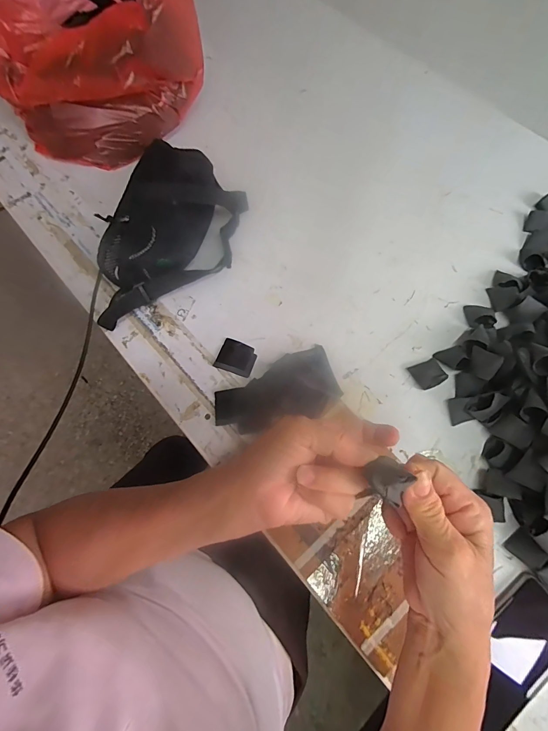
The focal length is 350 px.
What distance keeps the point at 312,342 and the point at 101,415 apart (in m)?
1.063

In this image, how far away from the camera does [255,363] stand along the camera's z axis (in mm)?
497

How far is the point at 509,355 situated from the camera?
442 millimetres

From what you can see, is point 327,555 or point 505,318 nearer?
point 327,555

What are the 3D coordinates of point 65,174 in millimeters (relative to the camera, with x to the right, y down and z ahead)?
(-382, -348, 631)

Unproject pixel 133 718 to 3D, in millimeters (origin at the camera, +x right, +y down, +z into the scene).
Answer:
(-86, 217, 212)

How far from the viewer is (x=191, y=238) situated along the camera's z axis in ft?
1.731

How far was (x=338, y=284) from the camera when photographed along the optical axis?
0.550 meters

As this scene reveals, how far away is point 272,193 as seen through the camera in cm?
61.8

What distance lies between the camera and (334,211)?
61.6 centimetres

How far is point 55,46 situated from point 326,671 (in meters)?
1.607

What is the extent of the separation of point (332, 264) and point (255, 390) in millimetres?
252

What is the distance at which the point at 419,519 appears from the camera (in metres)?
0.220

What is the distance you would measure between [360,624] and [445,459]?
218mm

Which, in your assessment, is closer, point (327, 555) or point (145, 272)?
point (327, 555)

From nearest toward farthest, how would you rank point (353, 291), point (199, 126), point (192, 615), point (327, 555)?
point (192, 615) → point (327, 555) → point (353, 291) → point (199, 126)

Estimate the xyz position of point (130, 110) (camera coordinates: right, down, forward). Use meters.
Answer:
(-0.251, -0.447, 0.604)

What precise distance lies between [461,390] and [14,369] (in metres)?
1.629

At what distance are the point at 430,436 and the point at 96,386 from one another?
125.8 cm

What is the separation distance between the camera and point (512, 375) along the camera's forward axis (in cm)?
44.6

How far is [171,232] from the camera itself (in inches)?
19.87

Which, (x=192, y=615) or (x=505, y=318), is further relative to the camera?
(x=505, y=318)

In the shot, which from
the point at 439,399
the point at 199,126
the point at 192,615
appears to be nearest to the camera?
the point at 192,615
